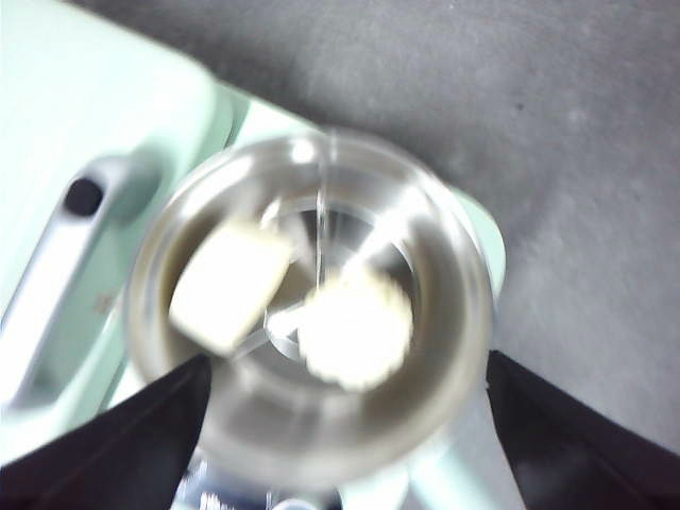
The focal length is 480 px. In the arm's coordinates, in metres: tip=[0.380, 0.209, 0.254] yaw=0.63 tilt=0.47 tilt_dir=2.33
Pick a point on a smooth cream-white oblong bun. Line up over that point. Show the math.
Smooth cream-white oblong bun: pixel (230, 281)
Where the gripper would land: (363, 338)
Error right in the picture ≈ -0.060 m
Error up in the picture ≈ 0.026 m
Picture right, in the arm's axes = (cos(yaw), sin(yaw)) = (cos(0.63), sin(0.63)) = (0.808, 0.589)
Picture up, in the arm's axes = (-sin(yaw), cos(yaw)) = (-0.589, 0.808)
Move = error right * picture right + error up * picture up = -0.060 * (0.808, 0.589) + 0.026 * (-0.589, 0.808) = (-0.064, -0.014) m
Target = tip + move = (0.380, 0.209) + (-0.064, -0.014) = (0.316, 0.195) m
Distance to move = sqrt((-0.064)^2 + (-0.014)^2) = 0.066 m
Already lined up (within 0.02 m)? 0.066 >= 0.02, so no
